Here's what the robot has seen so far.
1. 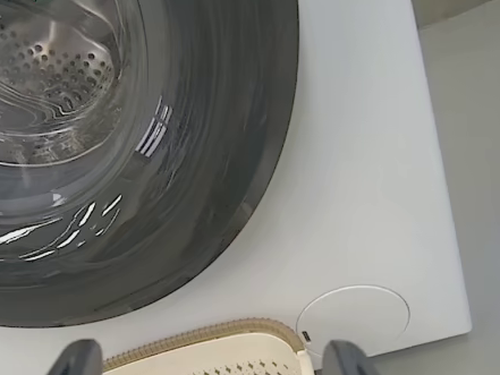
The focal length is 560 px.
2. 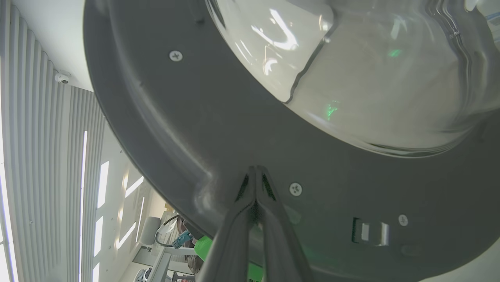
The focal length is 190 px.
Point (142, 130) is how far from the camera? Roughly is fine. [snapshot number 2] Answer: Around 12cm.
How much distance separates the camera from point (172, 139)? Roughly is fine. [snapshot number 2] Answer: 12cm from the camera.
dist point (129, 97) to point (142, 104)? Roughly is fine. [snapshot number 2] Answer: Looks like 1cm.
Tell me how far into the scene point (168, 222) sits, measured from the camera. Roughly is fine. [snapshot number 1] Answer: Depth: 41cm.
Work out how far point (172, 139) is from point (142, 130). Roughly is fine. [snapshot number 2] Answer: I get 2cm.
